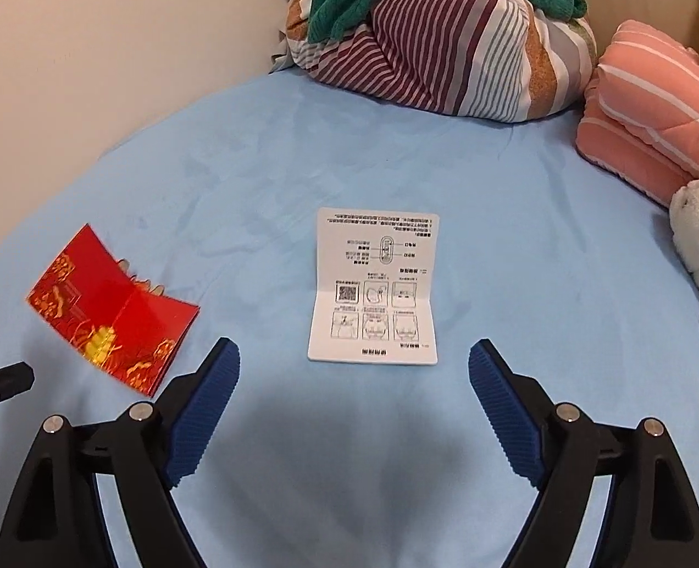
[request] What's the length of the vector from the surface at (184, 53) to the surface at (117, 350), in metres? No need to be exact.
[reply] 0.56 metres
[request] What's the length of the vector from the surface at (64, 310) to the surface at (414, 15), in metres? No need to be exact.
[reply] 0.51 metres
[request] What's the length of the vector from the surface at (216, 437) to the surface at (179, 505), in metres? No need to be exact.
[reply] 0.06 metres
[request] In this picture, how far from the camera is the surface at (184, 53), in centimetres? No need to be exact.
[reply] 47 centimetres
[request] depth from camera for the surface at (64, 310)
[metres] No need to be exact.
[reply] 0.20 metres
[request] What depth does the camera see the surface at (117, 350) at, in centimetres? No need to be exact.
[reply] 23 centimetres
